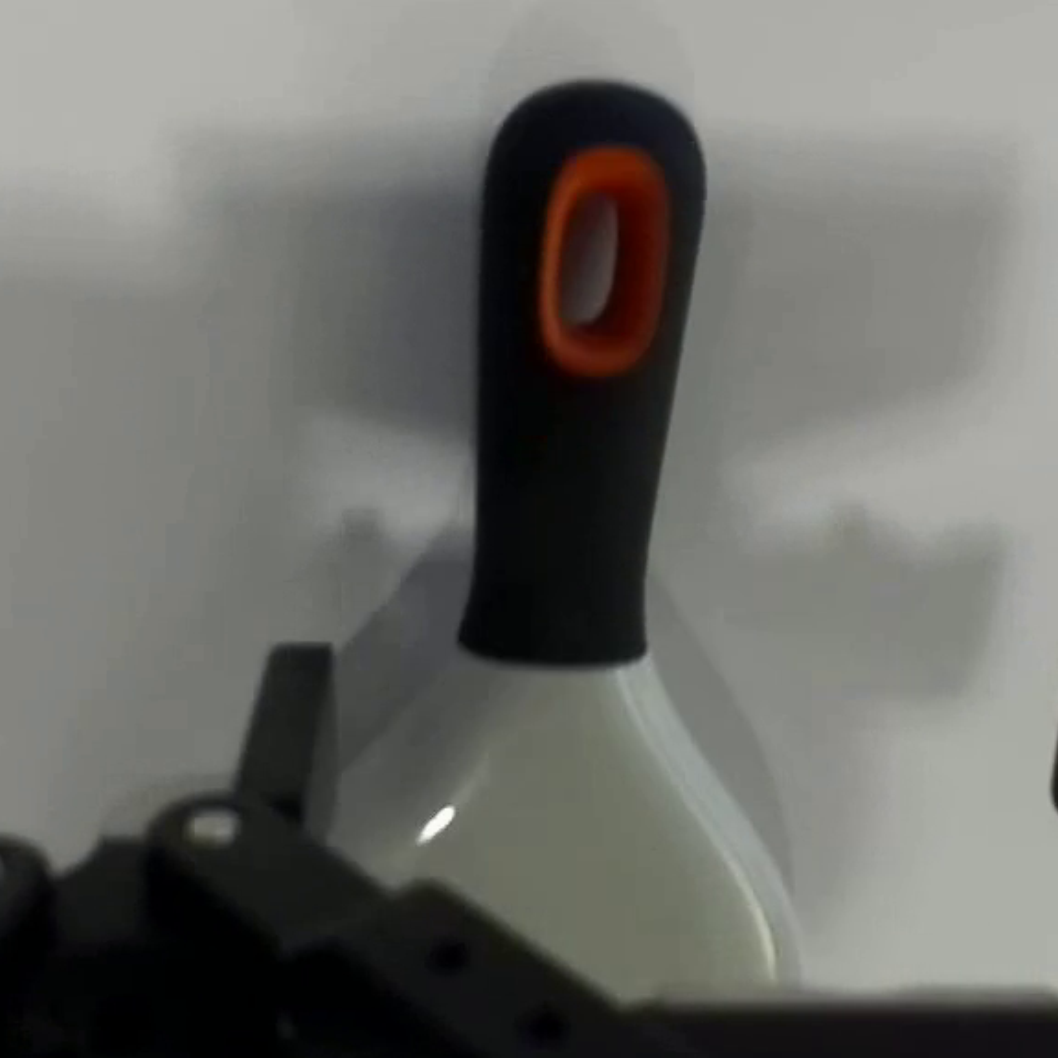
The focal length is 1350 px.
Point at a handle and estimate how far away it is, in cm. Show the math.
Location: (597, 140)
Opposite edges: (479, 362), (672, 387)
Size in the image = sqrt((672 - 479)^2 + (387 - 362)^2) = 195 px
True size: about 3.2 cm
Depth = focal length * true size / size in the image = 1350 * 3.2 / 195 = 22.2 cm
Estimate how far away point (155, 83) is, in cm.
23.1
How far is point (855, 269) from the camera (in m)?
0.249
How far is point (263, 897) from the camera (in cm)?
10.5
